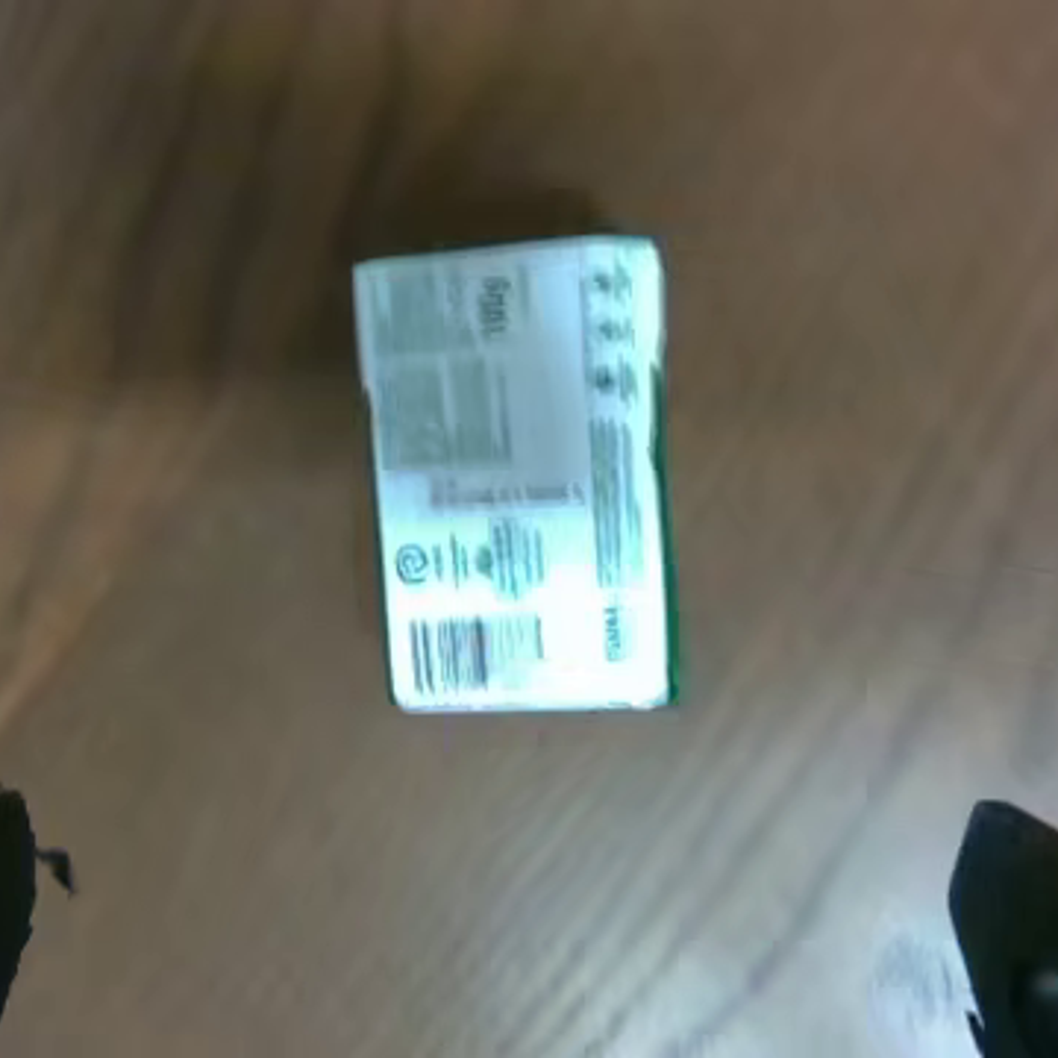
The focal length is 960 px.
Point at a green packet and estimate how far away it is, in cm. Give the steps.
Position in the image: (512, 333)
Edges: (507, 245), (525, 709)
Apparent size = √((525 - 507)² + (709 - 245)²) = 464 px
Real size ≈ 8.5 cm
Depth = focal length · real size / apparent size = 960 · 8.5 / 464 = 17.6 cm
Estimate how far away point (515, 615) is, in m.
0.176
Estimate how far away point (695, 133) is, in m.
0.198
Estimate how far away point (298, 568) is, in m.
0.211
